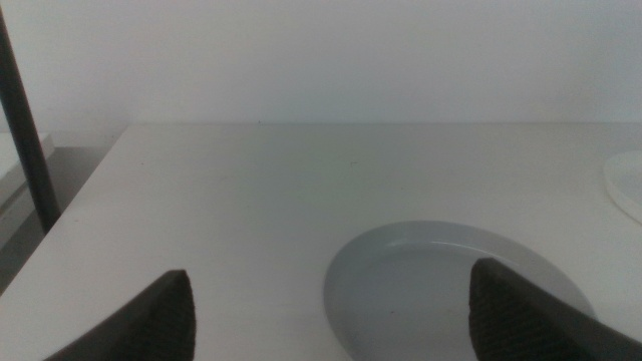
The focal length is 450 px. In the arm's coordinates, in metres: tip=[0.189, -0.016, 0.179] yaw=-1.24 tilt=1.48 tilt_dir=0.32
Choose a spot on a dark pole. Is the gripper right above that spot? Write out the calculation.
Dark pole: pixel (12, 89)
Where the gripper would land: below the picture
Offset right in the picture ≈ -0.245 m
Offset up in the picture ≈ 0.264 m
Picture right, in the arm's axes = (cos(yaw), sin(yaw)) = (cos(-1.24), sin(-1.24)) = (0.325, -0.946)
Picture up, in the arm's axes = (-sin(yaw), cos(yaw)) = (0.946, 0.325)
Move = offset right * picture right + offset up * picture up = -0.245 * (0.325, -0.946) + 0.264 * (0.946, 0.325) = (0.170, 0.318) m
Target = tip + move = (0.189, -0.016) + (0.170, 0.318) = (0.359, 0.302) m
Distance to move = sqrt(0.170^2 + 0.318^2) = 0.361 m
Lined up (within 0.02 m)? 0.361 >= 0.02, so no
